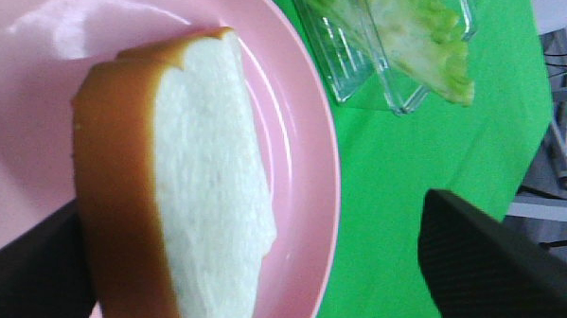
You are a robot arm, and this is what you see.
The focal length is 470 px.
For the fingertips to be even with the lettuce at (x=418, y=28), the arm must advance 4.9 inches.
To line the gripper up with the plate at (x=57, y=0), it needs to move 2.9 inches to the left.
In the eye-in-hand camera, the up/down gap between the gripper's aim and the plate at (x=57, y=0) is 1.8 inches up.
